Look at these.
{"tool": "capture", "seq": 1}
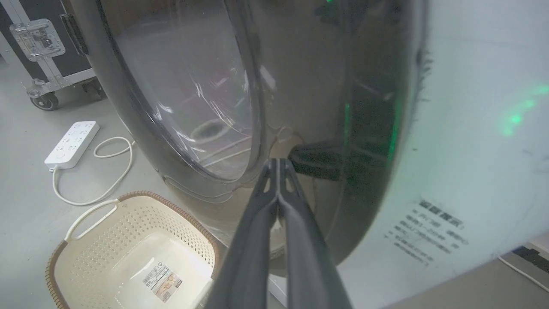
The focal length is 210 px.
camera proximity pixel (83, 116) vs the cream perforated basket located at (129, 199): the cream perforated basket located at (129, 199)
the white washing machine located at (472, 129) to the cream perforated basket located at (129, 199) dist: 59.2 centimeters
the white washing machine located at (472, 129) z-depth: 7.8 centimeters
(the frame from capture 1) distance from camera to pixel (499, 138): 7.3 centimeters
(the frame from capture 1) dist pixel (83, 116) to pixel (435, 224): 128.7 centimeters
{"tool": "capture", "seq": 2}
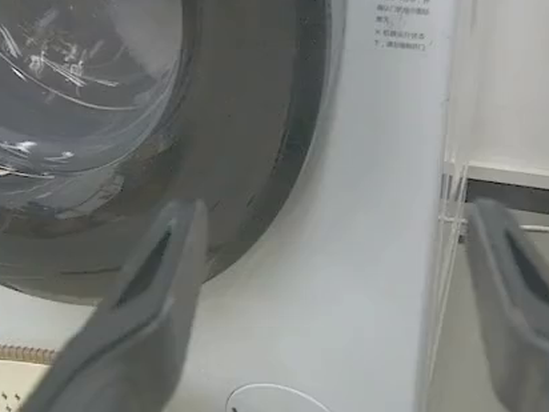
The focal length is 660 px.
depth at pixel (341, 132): 40.8 centimeters
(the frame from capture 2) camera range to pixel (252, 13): 33.9 centimeters
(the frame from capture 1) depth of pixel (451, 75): 7.5 centimeters
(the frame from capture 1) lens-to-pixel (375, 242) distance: 14.5 centimeters
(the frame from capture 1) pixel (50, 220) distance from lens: 58.3 centimeters
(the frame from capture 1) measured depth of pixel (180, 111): 34.1 centimeters
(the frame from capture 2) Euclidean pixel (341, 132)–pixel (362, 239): 8.1 centimeters
